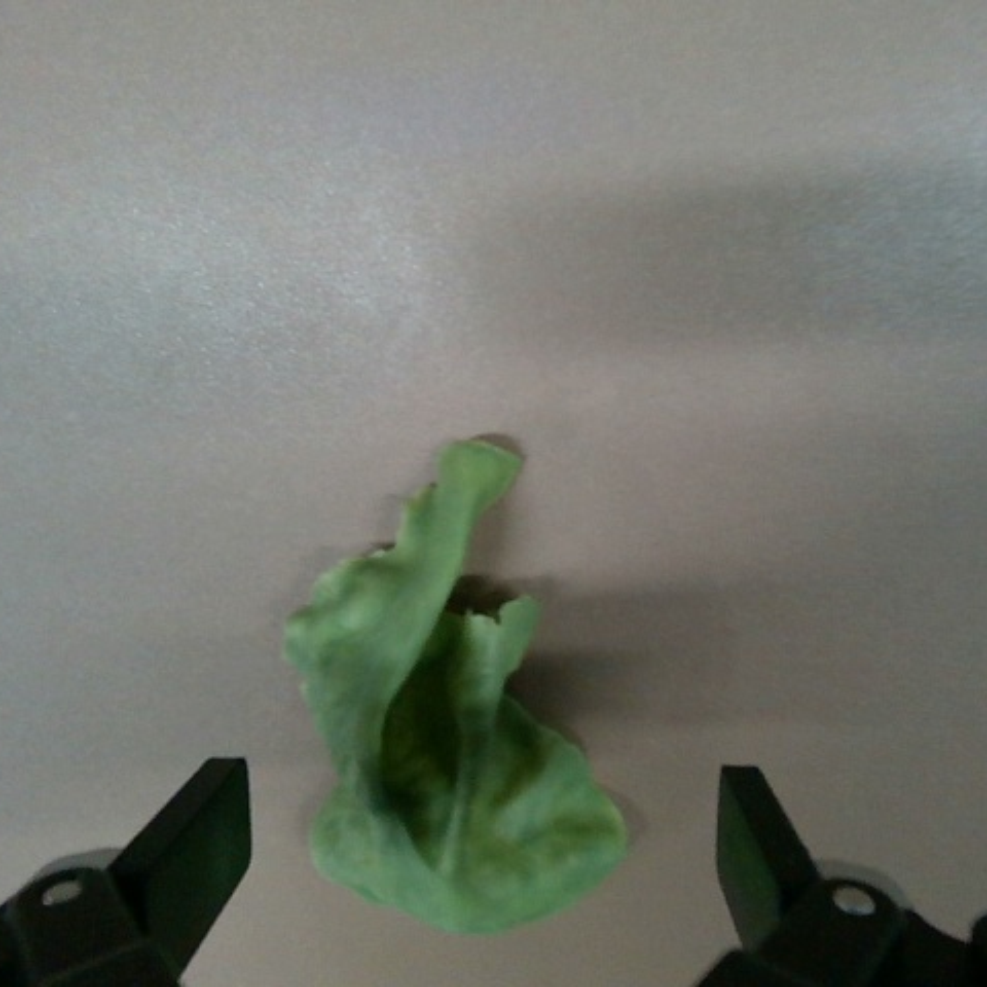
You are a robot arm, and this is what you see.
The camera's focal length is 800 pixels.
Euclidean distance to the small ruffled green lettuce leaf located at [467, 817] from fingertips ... 0.3 inches
